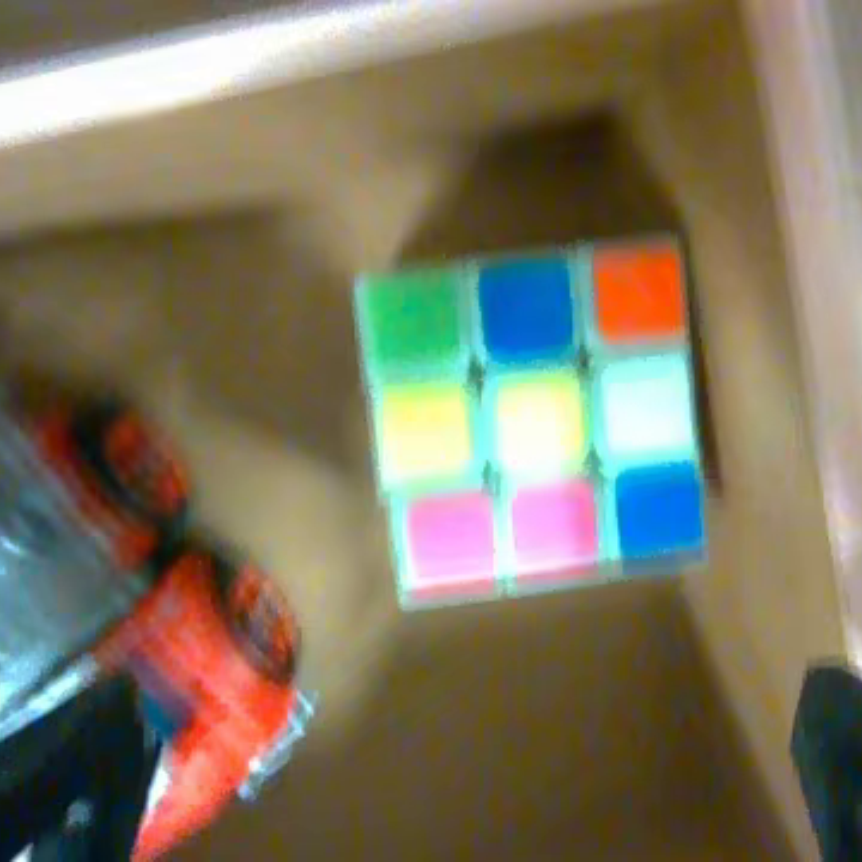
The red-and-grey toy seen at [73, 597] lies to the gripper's left.
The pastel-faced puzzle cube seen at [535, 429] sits 13 cm from the camera.
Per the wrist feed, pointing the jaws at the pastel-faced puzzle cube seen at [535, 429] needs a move up.
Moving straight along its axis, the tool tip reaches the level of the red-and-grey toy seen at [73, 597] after 4 cm.
